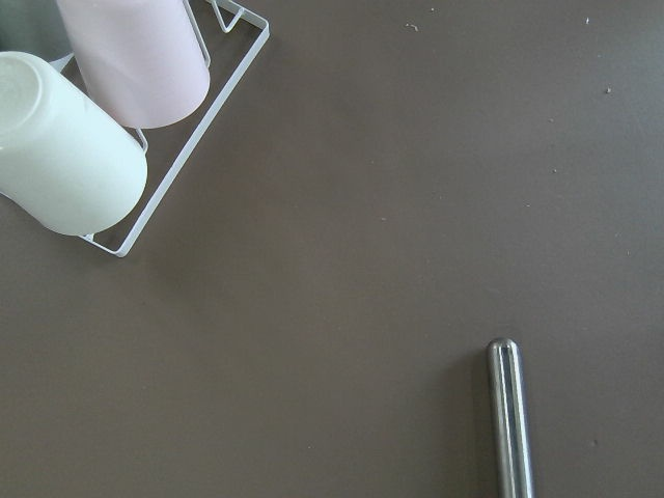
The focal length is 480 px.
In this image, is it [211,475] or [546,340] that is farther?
[546,340]

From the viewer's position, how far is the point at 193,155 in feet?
1.285

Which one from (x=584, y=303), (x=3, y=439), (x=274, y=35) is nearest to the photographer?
(x=3, y=439)

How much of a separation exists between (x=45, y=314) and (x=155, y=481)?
5.77 inches

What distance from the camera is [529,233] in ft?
1.315

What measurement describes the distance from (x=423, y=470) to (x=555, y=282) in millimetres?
182

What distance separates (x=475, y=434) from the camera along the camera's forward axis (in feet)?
1.198

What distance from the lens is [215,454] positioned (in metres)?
0.348

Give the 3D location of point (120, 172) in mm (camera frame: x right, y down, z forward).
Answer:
(-120, -45, 274)

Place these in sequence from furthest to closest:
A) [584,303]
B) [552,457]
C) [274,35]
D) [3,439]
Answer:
[274,35], [584,303], [552,457], [3,439]

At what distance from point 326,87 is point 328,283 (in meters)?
0.169

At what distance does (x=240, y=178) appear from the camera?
39.1cm

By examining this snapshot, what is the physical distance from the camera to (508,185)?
0.408 meters

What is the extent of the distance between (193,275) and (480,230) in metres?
0.234

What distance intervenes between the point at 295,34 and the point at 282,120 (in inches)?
3.22

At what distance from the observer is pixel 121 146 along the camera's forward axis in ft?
0.902

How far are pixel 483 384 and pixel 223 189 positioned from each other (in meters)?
0.256

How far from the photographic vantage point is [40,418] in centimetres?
34.4

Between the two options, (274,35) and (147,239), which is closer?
(147,239)

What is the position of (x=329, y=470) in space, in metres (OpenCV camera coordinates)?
(-0.002, 0.160, 0.352)

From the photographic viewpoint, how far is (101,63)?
262mm

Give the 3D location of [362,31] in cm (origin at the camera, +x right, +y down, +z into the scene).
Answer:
(2.7, -19.4, 42.6)

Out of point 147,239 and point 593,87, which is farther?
point 593,87
